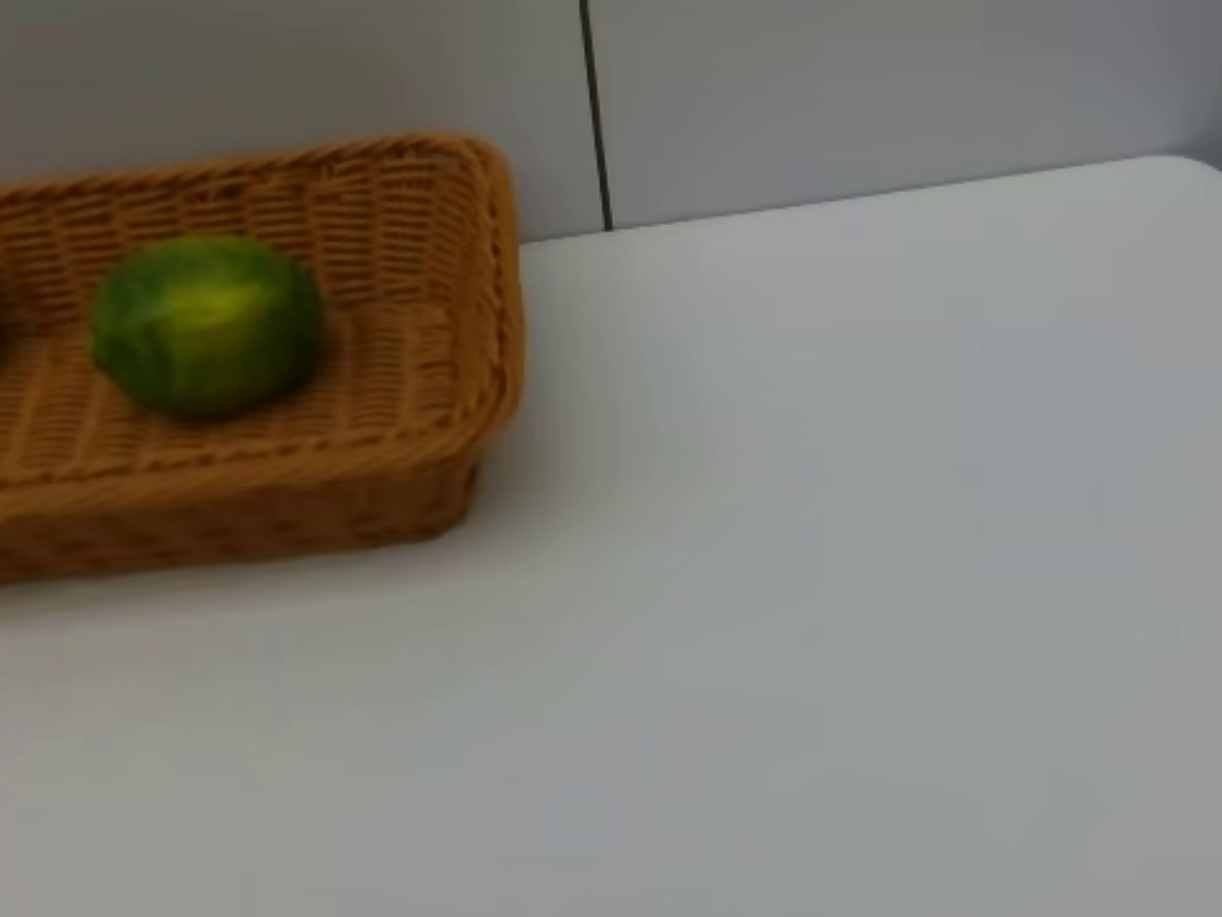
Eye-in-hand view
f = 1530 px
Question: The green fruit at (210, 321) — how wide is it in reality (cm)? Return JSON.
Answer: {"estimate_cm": 8.2}

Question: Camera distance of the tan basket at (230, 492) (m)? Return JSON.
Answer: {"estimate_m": 0.486}

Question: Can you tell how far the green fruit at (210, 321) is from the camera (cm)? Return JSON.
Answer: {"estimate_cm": 54.7}

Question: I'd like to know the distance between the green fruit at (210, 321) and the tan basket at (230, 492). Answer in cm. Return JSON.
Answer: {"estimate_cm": 9.3}

